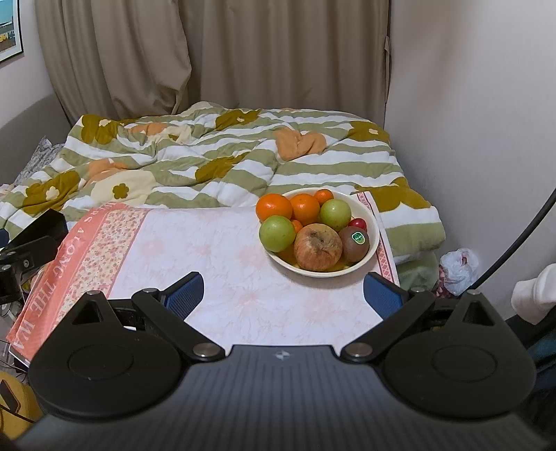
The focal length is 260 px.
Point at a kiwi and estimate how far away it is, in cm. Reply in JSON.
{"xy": [354, 238], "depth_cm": 38.8}
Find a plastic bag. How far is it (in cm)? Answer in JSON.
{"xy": [460, 265], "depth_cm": 68.8}
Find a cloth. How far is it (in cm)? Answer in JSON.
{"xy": [118, 58], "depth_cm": 107.0}
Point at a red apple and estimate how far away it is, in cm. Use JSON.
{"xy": [360, 223], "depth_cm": 43.2}
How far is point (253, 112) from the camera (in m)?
1.32
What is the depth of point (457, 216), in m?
0.78
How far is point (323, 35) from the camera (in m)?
1.15
